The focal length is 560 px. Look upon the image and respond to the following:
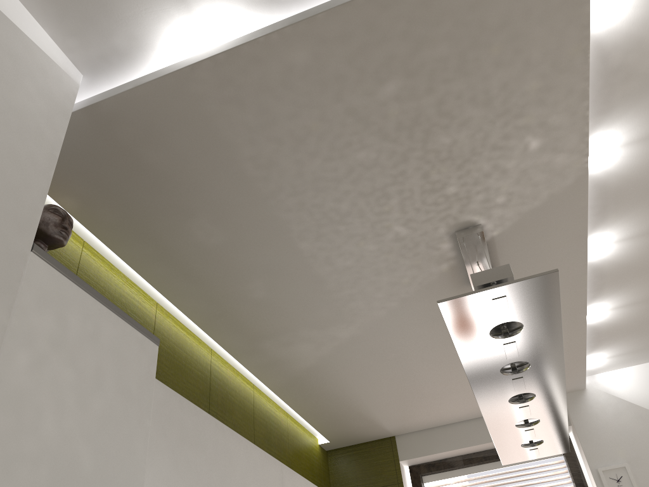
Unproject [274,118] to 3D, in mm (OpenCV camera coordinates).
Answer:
(-163, -411, 1845)

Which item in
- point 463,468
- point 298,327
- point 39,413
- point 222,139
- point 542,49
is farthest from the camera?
point 463,468

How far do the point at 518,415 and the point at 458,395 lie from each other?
1566 mm

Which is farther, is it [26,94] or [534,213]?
[534,213]

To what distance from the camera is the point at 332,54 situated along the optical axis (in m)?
1.68

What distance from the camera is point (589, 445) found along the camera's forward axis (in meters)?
3.71

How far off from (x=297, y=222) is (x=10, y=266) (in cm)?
118

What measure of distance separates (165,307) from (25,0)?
1522 millimetres

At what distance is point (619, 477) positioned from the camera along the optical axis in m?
3.54

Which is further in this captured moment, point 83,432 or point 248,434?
point 248,434

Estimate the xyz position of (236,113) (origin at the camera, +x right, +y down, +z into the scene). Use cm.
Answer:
(-28, -42, 182)

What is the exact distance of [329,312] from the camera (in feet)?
9.25

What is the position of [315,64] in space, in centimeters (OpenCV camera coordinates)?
(-3, -54, 170)

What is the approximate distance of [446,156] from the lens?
205cm

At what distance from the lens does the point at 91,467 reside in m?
1.31

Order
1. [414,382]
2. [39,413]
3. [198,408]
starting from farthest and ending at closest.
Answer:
1. [414,382]
2. [198,408]
3. [39,413]

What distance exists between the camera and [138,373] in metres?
1.59

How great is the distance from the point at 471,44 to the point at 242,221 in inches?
42.0

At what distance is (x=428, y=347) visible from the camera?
321cm

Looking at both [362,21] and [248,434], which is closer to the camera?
[362,21]

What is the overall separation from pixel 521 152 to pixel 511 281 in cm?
76

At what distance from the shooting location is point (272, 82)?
174cm

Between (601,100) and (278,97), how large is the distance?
117cm
